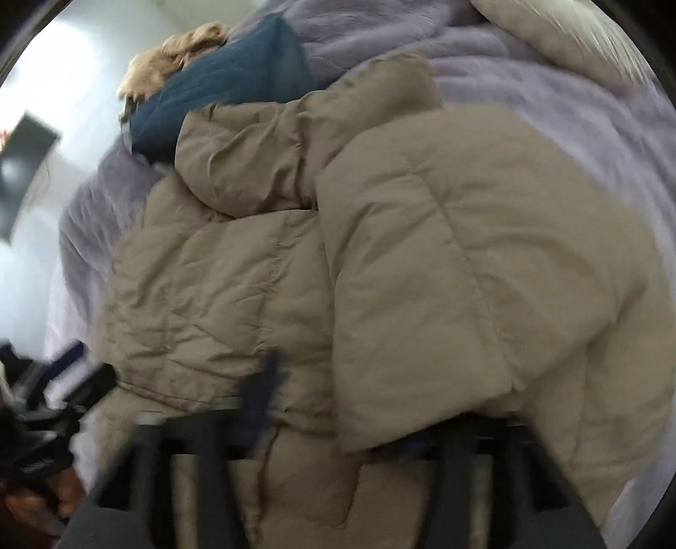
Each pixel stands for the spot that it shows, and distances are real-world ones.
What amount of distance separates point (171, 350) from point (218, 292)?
5.3cm

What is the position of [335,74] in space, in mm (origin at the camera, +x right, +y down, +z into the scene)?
(3, -272, 248)

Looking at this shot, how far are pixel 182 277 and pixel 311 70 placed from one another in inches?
11.33

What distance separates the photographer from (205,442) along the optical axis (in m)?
0.060

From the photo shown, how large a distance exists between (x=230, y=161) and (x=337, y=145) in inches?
3.37

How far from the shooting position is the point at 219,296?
0.143m

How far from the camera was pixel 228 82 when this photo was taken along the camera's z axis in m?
0.209

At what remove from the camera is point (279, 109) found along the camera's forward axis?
0.160 m

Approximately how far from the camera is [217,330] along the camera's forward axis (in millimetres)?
135

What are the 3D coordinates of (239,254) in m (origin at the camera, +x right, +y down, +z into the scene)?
(-0.057, -0.022, 0.151)

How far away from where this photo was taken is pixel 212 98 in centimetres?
21.0

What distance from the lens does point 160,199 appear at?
0.193 meters

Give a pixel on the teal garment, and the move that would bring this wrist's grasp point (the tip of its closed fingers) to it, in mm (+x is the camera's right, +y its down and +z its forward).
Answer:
[219,89], offset (-129, -262, 80)

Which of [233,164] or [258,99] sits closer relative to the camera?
[233,164]

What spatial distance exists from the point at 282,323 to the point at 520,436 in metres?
0.116

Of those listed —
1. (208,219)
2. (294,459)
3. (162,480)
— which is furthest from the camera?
(208,219)

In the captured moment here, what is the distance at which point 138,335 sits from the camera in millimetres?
157
